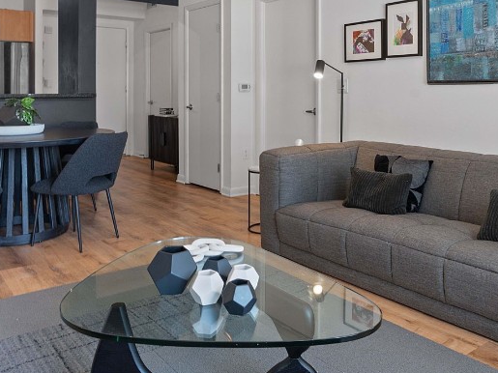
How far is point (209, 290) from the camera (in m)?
1.854
